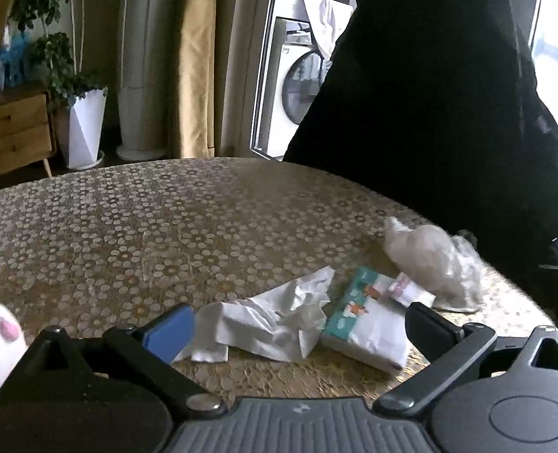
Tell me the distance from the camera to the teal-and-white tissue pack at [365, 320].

about 0.306 metres

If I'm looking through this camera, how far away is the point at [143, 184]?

about 0.516 metres

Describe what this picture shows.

A black gripper is held over a speckled brown surface with white tissues and a tissue pack on it, with a plant in a white pot, curtains and a washing machine in the background.

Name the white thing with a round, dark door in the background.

It is a front-loading washing machine.

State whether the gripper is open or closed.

The gripper is open, with its two fingers spread apart.

